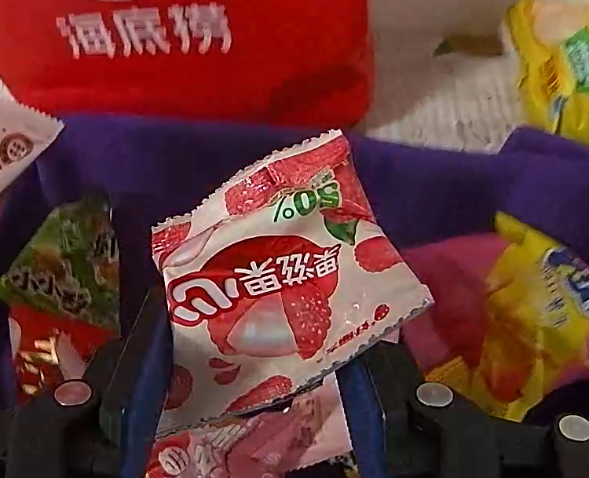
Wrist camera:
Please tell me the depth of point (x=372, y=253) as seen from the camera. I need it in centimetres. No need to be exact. about 11 centimetres
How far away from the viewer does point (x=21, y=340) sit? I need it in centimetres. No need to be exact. about 20 centimetres
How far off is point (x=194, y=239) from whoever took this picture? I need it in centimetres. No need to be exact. about 12 centimetres
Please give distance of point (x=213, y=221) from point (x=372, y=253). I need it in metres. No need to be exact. about 0.04 metres
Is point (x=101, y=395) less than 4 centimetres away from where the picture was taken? nope
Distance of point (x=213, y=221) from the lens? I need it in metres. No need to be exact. about 0.12 metres
